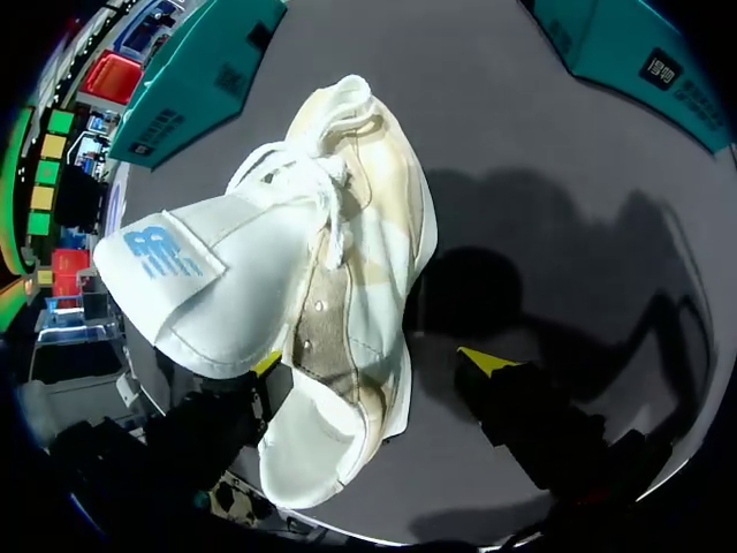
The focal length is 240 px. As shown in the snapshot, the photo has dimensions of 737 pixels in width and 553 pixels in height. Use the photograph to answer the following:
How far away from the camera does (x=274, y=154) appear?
0.329ft

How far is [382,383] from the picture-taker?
0.357 feet

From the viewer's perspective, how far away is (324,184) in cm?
9.6

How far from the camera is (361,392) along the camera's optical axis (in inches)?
3.85

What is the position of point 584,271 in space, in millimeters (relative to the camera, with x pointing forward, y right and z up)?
(135, 160, -5)

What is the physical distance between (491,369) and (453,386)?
10.6 cm

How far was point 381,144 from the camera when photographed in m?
0.13

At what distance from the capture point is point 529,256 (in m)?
0.15

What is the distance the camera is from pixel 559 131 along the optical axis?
13.7 cm

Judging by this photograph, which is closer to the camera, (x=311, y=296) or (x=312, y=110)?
(x=311, y=296)

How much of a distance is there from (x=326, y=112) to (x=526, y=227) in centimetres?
15.2

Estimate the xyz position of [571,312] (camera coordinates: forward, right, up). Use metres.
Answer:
(0.138, 0.150, -0.036)

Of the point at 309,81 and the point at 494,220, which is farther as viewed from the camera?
the point at 309,81

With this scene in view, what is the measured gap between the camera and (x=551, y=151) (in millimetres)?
141

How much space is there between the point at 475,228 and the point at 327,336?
128mm

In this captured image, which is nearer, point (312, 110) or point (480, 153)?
point (312, 110)

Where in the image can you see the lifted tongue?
(173,277)

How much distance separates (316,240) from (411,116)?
153 millimetres
